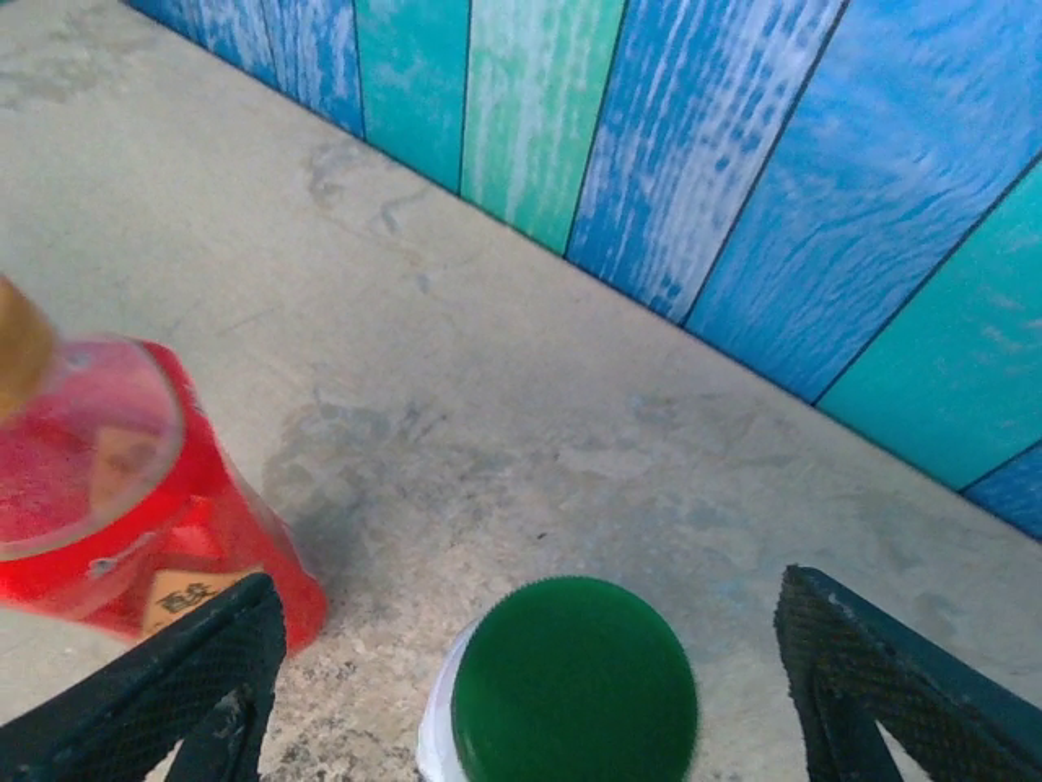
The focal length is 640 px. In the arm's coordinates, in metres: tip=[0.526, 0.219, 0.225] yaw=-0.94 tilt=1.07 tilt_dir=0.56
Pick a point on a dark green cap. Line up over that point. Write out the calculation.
Dark green cap: at (572, 685)
Spot straight below the gripper: (523, 622)
Gap right in the picture ~ 0.007 m
Gap up in the picture ~ -0.009 m
Picture right, in the arm's axes = (cos(yaw), sin(yaw)) = (cos(-0.94), sin(-0.94)) = (0.590, -0.808)
Picture up, in the arm's axes = (-sin(yaw), cos(yaw)) = (0.808, 0.590)
Move = gap right * picture right + gap up * picture up = 0.007 * (0.590, -0.808) + (-0.009) * (0.808, 0.590) = (-0.003, -0.011) m
Target = tip + move = (0.526, 0.219) + (-0.003, -0.011) = (0.523, 0.208) m
Distance to move = sqrt((-0.003)**2 + (-0.011)**2) = 0.011 m
Lined up to begin with (within 0.02 m)? 0.011 < 0.02, so yes
